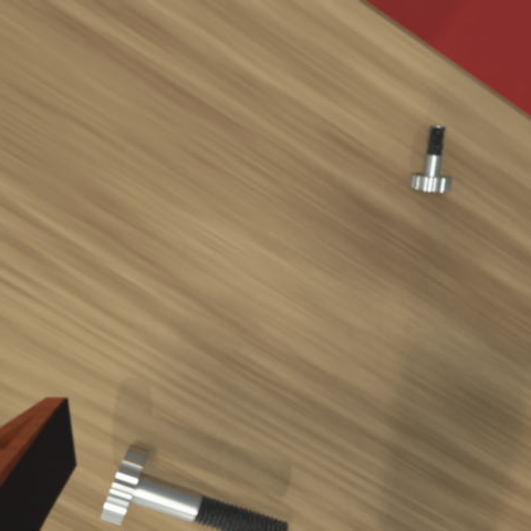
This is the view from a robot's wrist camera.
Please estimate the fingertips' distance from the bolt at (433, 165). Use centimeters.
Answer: 17.8
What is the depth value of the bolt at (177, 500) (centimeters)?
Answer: 31.8
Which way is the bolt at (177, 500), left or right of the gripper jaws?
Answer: left
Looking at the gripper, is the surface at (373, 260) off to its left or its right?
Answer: right
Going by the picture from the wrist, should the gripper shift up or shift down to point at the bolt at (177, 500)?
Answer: down
